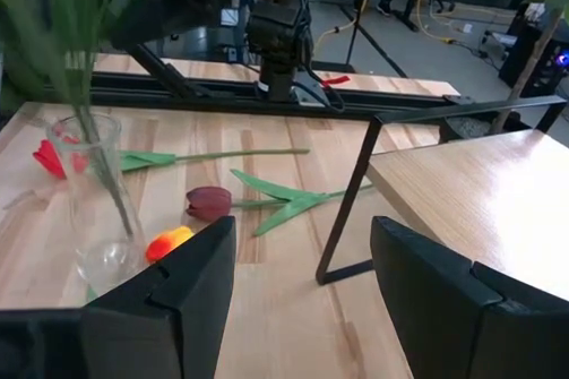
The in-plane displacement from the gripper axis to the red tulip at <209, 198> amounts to 80 mm left and 100 mm down.
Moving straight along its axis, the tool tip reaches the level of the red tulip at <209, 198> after 246 mm.
